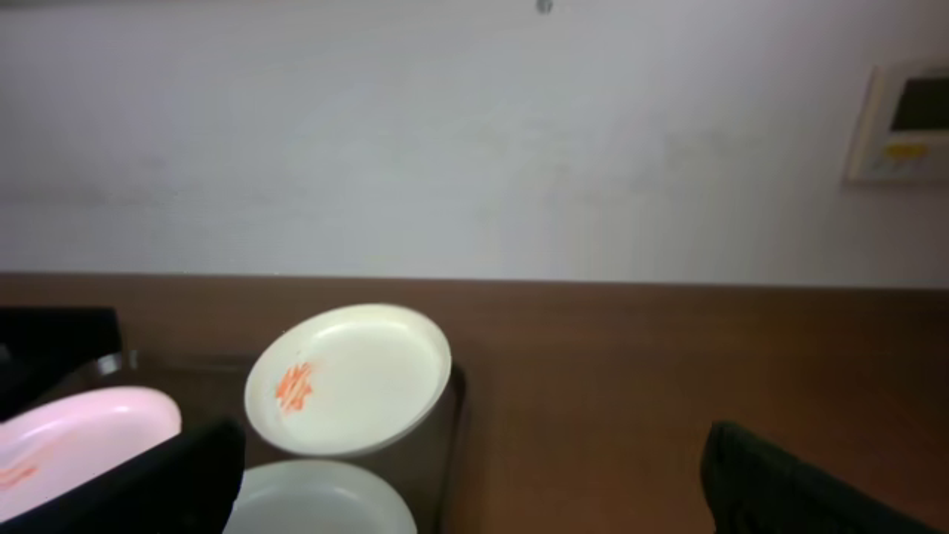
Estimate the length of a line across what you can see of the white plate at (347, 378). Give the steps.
True span ~ 18.5 cm
Opposite edges: (250, 418), (447, 344)
Span in the image = sqrt((447 - 250)**2 + (418 - 344)**2) = 210 px
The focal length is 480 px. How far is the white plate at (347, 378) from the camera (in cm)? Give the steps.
Depth = focal length * true span / span in the image = 480 * 18.5 / 210 = 42.3 cm
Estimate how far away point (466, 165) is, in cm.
60.2
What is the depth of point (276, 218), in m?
0.666
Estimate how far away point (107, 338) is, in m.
0.537
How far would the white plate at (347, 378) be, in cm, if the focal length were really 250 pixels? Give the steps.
Depth = focal length * true span / span in the image = 250 * 18.5 / 210 = 22.0 cm
